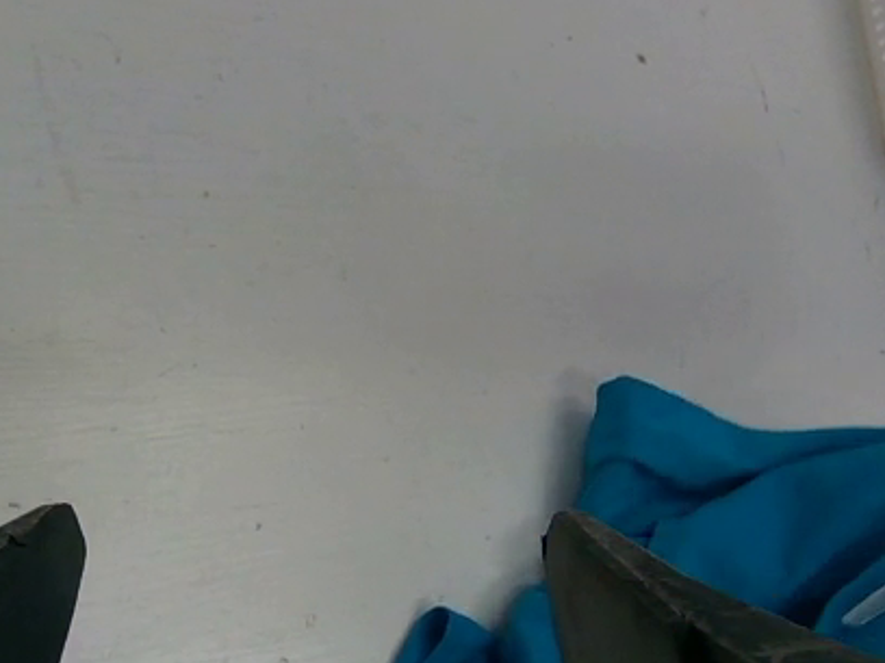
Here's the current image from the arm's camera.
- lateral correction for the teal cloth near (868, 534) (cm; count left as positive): -23
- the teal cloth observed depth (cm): 36
